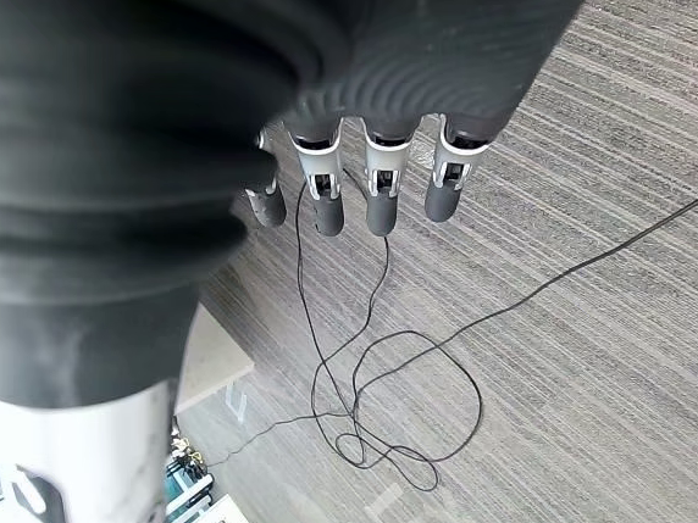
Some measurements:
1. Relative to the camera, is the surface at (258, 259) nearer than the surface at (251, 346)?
Yep
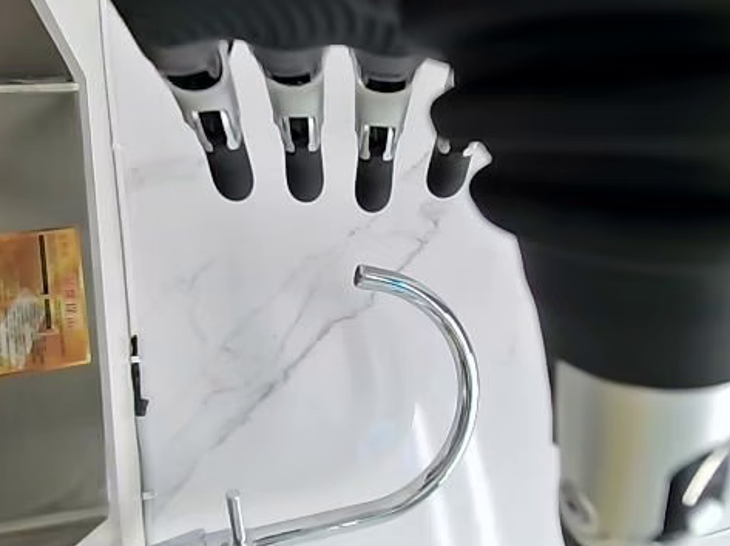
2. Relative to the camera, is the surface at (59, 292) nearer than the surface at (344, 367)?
Yep
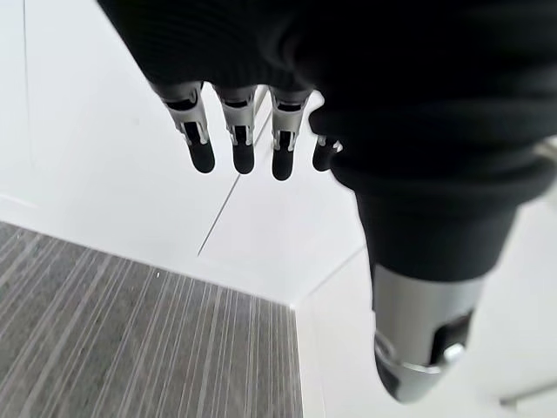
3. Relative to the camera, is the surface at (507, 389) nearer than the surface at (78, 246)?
Yep
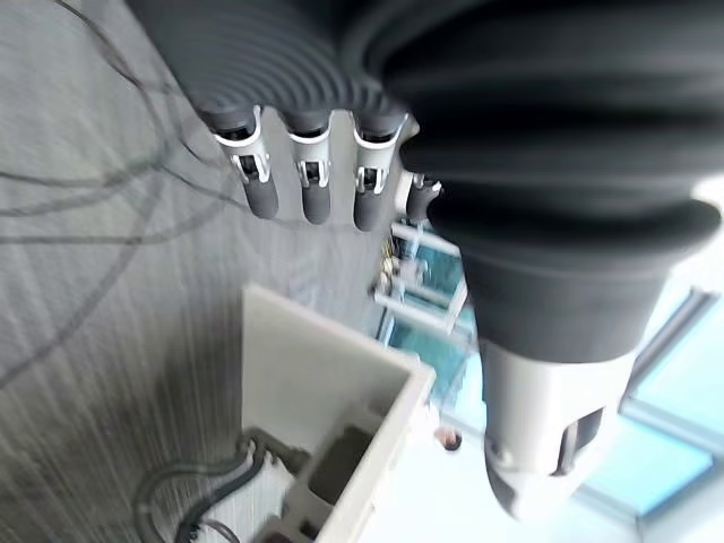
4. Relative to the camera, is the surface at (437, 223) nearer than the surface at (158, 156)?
Yep
